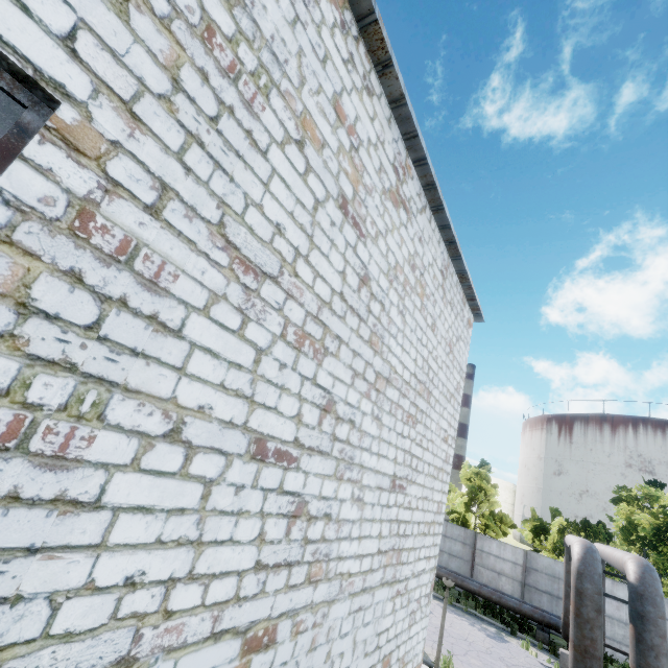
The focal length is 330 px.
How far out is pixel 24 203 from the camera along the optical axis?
1901 millimetres

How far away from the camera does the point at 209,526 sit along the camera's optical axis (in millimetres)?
2982

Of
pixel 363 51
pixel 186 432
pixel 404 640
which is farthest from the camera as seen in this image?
pixel 404 640

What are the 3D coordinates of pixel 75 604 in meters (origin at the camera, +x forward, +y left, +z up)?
(2.17, 1.68, -1.76)

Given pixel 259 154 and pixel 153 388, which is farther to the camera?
pixel 259 154

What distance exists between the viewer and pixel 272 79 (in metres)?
3.42

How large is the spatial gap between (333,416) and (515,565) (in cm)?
2401

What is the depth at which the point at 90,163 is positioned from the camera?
2.15m

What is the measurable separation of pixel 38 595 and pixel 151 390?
1318 mm

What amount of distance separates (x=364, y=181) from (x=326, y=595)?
5.89m

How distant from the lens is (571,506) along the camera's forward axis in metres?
70.8

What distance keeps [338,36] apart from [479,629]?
75.1ft

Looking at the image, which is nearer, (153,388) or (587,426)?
(153,388)

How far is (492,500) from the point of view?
26.1 meters

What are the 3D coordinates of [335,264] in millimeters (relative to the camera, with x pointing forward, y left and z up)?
(4453, -21, 925)

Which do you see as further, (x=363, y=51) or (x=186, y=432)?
(x=363, y=51)

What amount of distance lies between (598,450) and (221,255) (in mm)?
92054

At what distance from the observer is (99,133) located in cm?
219

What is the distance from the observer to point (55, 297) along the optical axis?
2.03 m

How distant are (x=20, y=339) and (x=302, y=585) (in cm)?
401

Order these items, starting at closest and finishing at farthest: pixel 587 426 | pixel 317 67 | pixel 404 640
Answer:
pixel 317 67
pixel 404 640
pixel 587 426

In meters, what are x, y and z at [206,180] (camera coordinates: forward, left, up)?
(2.84, 1.09, 1.31)

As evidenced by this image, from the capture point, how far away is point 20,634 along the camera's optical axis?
6.40 feet
